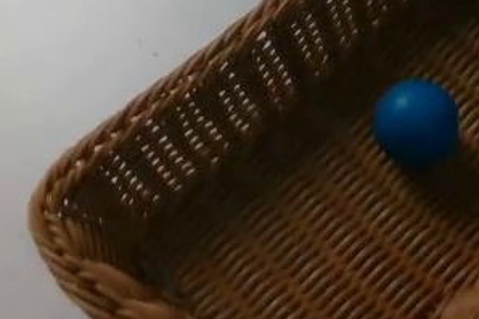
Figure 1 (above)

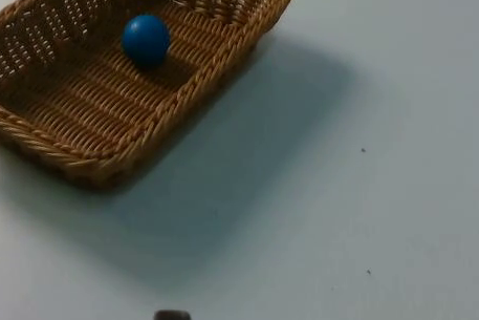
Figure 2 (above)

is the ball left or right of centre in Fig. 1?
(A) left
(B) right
B
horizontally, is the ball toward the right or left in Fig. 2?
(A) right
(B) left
B
